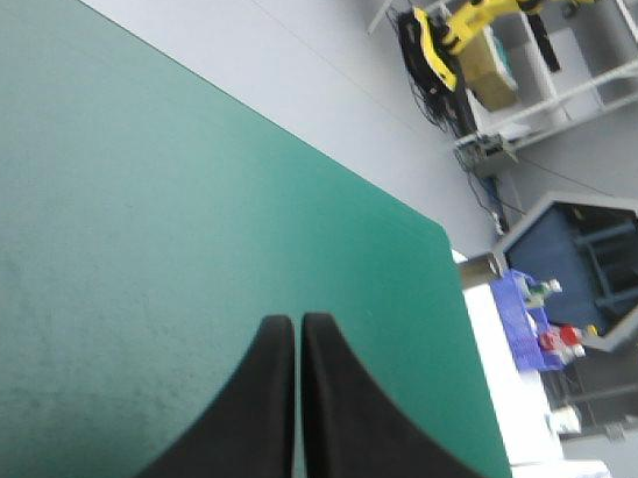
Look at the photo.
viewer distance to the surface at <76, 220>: 372 millimetres.
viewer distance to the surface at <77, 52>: 408 millimetres.
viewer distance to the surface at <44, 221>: 355 millimetres.
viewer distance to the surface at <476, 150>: 4205 millimetres.
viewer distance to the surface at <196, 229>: 465 millimetres.
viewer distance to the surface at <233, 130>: 542 millimetres.
